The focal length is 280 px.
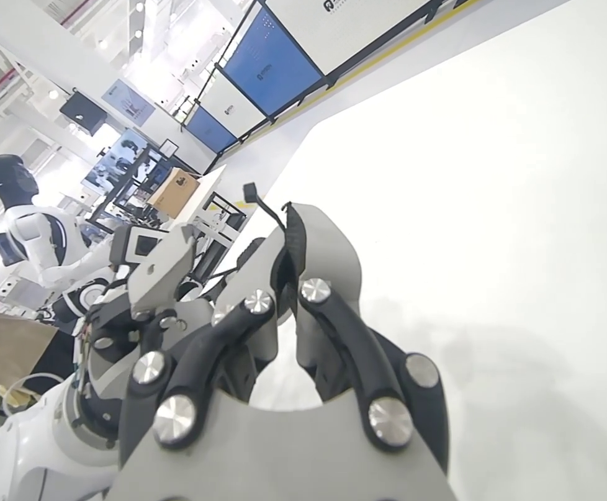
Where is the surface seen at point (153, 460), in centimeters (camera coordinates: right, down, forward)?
(-2.8, 3.8, 5.6)

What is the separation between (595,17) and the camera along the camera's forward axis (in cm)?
22.9

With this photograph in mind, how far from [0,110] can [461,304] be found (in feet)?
17.897

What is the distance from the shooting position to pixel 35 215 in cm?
114.1

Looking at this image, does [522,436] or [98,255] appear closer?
[522,436]

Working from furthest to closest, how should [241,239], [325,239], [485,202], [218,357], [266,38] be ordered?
[266,38] > [241,239] > [485,202] > [325,239] > [218,357]

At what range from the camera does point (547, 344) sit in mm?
160

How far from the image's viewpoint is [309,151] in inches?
22.16

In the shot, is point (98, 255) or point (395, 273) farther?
point (98, 255)

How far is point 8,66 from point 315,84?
3.883 metres

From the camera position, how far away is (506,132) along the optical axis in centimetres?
24.1

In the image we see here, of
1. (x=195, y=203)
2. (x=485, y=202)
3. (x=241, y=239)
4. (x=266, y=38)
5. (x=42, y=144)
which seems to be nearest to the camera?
(x=485, y=202)

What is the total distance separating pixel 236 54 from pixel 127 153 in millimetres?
1705

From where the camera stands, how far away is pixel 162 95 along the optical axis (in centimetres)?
426.6

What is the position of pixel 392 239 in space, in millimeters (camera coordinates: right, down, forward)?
(92, -13, 282)

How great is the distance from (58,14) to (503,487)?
5459mm

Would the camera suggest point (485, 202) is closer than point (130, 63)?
Yes

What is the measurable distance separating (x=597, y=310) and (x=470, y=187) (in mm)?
129

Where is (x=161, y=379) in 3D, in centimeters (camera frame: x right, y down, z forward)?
(-3.5, 3.1, 7.2)

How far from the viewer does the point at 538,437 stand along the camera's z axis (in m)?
0.147

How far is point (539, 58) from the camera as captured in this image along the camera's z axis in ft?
0.833

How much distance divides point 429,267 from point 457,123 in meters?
0.178

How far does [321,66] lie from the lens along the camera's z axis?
7.831 ft
